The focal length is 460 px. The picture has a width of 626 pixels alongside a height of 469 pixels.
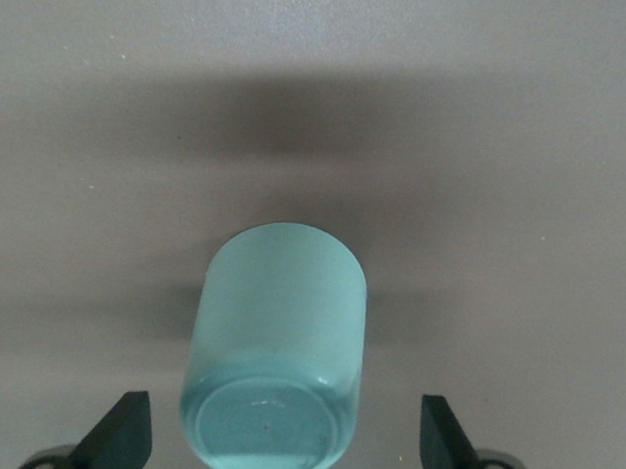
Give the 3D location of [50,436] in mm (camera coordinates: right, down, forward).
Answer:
(-145, 112, 253)

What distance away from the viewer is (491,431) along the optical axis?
24.8cm

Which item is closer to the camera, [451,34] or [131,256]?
[451,34]

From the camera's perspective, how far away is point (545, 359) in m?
0.229

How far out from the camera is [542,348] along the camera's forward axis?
226mm

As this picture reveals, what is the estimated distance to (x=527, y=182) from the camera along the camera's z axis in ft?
0.636

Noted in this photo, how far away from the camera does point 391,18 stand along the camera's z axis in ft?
0.559

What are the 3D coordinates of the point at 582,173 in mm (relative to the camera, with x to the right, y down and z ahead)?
(115, -26, 192)

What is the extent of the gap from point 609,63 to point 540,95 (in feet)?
0.092

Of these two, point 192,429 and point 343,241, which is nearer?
point 192,429

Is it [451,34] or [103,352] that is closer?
[451,34]

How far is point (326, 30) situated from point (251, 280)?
97 mm

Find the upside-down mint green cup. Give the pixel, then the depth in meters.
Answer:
(275, 368), 0.129 meters

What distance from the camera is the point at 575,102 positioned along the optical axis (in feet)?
0.594

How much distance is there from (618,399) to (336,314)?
18.4cm

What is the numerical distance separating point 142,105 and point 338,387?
0.434 feet

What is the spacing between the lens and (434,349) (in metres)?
0.228

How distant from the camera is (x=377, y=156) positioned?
0.191 meters
